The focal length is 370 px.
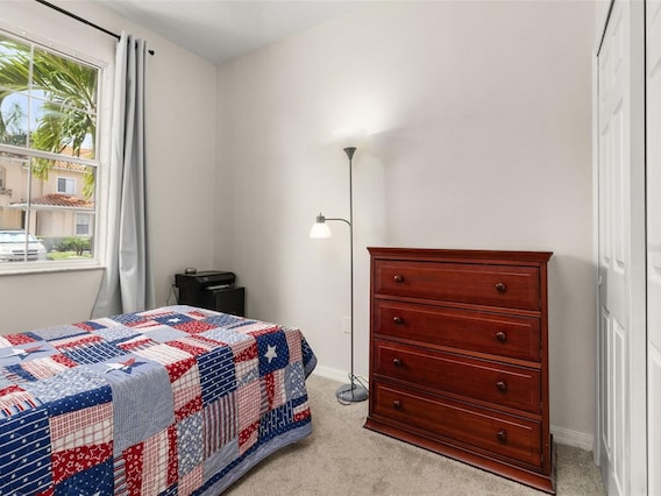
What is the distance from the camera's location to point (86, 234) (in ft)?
9.48

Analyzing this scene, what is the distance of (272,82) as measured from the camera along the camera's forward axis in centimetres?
329

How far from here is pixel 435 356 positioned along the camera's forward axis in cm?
200

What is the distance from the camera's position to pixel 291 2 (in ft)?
9.03

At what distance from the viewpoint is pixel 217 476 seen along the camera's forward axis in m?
1.52

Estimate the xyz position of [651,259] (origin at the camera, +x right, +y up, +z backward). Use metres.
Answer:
(0.92, -0.03, -1.10)

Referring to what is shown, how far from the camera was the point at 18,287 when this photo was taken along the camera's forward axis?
2.40m

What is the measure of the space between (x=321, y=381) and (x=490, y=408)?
137 cm

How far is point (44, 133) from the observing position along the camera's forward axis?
103 inches

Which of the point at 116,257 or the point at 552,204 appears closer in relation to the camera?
the point at 552,204

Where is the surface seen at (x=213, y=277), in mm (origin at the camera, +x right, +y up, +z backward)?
(-1042, -264, -3244)

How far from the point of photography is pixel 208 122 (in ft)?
12.0

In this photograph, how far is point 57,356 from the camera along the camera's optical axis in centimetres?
143

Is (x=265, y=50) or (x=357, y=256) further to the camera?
(x=265, y=50)

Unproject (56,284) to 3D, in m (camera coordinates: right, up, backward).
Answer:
(-1.99, -0.27, -2.60)

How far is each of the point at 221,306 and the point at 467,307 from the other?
81.0 inches

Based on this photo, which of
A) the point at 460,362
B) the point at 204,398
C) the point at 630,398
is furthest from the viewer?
the point at 460,362

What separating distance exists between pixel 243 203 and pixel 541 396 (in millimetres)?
2731

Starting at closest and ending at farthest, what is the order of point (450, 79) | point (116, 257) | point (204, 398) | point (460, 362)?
1. point (204, 398)
2. point (460, 362)
3. point (450, 79)
4. point (116, 257)

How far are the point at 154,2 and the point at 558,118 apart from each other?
292 cm

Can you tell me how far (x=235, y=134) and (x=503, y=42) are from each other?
235 cm

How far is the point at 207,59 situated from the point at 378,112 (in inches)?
78.9

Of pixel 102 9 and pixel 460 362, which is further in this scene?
pixel 102 9
